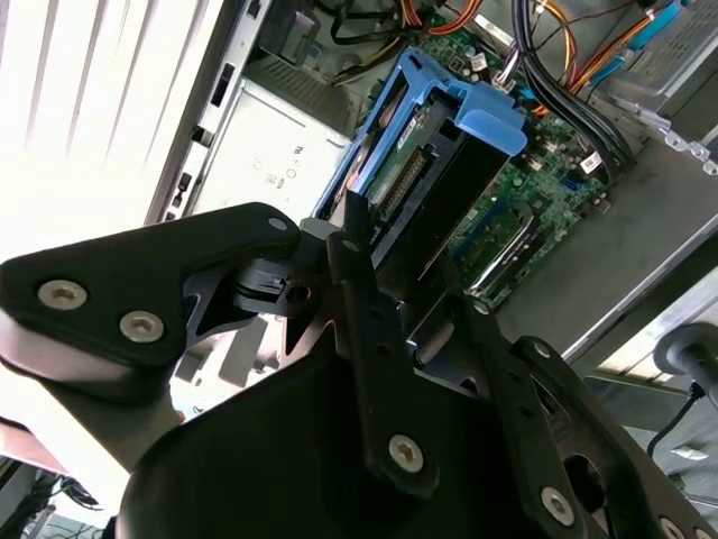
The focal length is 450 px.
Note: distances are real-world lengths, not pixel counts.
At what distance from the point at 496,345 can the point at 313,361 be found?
1.81 inches

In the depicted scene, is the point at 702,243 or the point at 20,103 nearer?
the point at 702,243

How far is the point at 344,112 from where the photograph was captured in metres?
0.34

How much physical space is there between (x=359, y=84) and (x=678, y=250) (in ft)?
0.96

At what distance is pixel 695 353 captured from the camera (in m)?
0.53

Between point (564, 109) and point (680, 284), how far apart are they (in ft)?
0.51

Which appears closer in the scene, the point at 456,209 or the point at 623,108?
the point at 456,209

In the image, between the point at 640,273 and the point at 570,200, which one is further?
the point at 570,200

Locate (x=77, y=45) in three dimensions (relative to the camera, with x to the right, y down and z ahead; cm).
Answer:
(-26.3, -20.8, 41.3)

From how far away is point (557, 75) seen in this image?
401 millimetres

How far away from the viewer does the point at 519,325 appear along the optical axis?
18.39 inches

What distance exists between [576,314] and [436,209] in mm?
313

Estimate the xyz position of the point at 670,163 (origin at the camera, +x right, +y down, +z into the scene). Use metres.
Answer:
(0.273, -0.090, 0.383)

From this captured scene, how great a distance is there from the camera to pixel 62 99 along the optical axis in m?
0.44

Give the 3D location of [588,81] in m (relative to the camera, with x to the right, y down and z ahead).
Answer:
(0.180, -0.145, 0.344)

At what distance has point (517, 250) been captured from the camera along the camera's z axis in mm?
402

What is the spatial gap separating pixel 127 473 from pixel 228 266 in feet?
0.15

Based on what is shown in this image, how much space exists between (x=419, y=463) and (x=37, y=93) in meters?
0.54

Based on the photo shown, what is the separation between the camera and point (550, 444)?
0.08 meters

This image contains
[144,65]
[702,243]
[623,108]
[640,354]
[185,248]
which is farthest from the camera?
[640,354]

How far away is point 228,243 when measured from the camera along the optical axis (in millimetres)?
95

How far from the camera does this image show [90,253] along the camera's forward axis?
0.08m

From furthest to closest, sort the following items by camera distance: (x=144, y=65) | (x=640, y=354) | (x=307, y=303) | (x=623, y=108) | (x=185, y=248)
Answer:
(x=640, y=354)
(x=144, y=65)
(x=623, y=108)
(x=307, y=303)
(x=185, y=248)
